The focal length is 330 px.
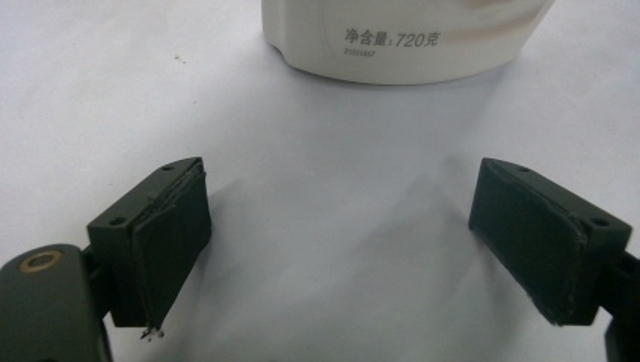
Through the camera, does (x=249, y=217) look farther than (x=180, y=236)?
Yes

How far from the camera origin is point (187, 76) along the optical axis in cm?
12.6

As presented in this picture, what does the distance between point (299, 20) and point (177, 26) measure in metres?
0.065

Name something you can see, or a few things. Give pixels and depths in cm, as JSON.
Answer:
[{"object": "lotion bottle", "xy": [400, 38], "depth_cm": 10.2}]

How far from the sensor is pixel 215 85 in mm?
125

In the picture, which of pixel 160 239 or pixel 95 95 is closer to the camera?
pixel 160 239

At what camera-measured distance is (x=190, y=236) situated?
83 mm

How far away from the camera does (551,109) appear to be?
124 mm

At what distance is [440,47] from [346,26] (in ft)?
0.105

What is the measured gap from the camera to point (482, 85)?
0.418ft

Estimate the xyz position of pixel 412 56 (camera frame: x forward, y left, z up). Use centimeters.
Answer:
(10.9, -3.1, 4.2)

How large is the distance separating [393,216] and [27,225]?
0.376 ft

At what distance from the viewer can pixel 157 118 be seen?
11.8cm

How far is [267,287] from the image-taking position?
0.096 m

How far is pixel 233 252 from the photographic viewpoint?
0.327ft

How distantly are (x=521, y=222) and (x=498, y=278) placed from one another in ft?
0.105

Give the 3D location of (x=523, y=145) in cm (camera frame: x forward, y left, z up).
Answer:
(11.7, -7.3, 1.3)

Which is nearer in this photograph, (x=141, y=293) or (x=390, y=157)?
(x=141, y=293)
